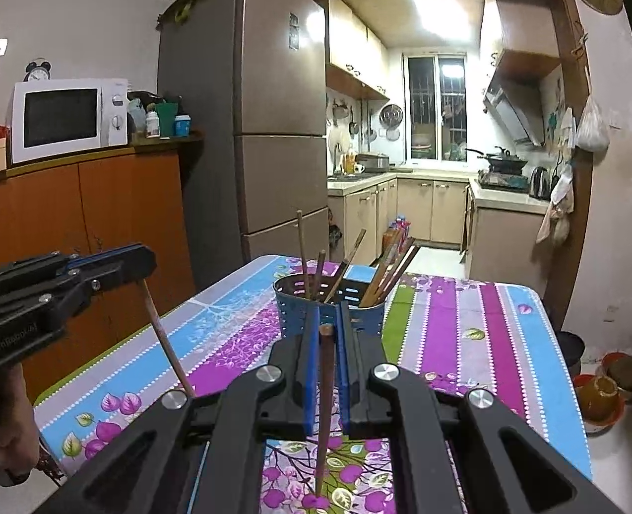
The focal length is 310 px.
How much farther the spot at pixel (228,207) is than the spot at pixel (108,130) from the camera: 31 cm.
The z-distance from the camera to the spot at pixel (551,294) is 134 cm.
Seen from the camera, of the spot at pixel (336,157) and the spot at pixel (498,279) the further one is the spot at pixel (336,157).
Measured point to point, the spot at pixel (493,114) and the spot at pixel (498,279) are 213 cm apart.
